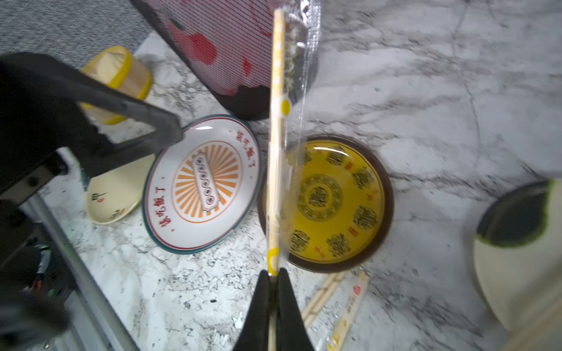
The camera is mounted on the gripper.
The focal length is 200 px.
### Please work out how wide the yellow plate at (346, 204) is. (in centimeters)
10.1 centimeters

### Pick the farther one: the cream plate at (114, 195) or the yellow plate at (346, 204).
The cream plate

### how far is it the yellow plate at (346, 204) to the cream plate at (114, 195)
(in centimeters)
40.2 centimeters

